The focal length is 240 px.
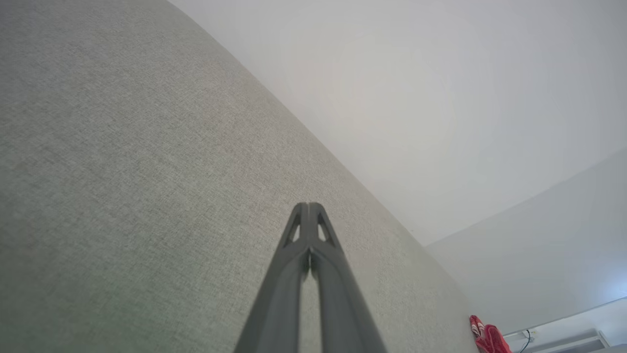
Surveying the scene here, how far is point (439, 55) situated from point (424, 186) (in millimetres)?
361

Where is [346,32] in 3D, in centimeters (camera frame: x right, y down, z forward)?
(7.6, -29.9, 52.0)

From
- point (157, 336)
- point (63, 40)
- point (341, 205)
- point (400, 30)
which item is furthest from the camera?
point (400, 30)

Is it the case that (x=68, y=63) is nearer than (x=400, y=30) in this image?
Yes

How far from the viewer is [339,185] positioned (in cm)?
40.3

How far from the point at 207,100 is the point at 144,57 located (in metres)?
0.076

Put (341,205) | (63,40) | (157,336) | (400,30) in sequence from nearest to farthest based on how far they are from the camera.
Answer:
1. (157,336)
2. (63,40)
3. (341,205)
4. (400,30)

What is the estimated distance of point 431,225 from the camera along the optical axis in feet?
2.597

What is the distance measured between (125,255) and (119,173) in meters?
0.058

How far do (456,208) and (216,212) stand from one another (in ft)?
2.498

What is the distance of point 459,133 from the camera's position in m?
0.610

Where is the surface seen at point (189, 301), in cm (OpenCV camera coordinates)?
(-8.3, 9.0, 16.1)

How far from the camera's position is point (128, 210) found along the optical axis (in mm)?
160

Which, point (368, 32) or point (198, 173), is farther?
point (368, 32)

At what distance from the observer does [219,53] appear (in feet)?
1.295

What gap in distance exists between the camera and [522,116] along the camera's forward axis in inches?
22.23

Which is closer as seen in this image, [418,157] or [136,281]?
[136,281]

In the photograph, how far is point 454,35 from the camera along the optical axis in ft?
1.619

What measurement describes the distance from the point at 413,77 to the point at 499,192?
44.7 centimetres

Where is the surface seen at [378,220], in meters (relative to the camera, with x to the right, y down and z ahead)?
(0.118, 0.091, 0.427)

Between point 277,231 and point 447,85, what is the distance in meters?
0.533

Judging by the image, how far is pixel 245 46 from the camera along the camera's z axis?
55.3cm

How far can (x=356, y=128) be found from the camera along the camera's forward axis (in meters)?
0.638
